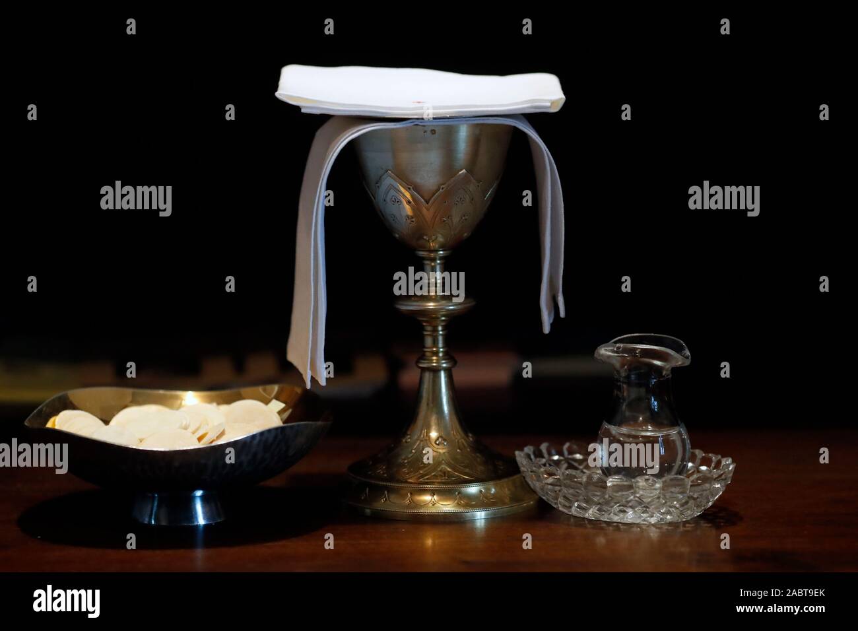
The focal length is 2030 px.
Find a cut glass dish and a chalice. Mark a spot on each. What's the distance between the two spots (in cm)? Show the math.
Cut glass dish: pixel (620, 490), depth ~ 110.5 cm
Chalice: pixel (431, 226), depth ~ 111.5 cm
Offset in the image plane ~ 17.7 cm
Depth offset = 111.5 - 110.5 = 1.0 cm
Straight-line distance = sqrt(offset in the image plane**2 + depth offset**2) = sqrt(17.7**2 + 1.0**2) = 17.7 cm
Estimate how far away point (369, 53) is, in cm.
133.7
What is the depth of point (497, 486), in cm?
113.3
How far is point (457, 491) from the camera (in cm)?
112.2
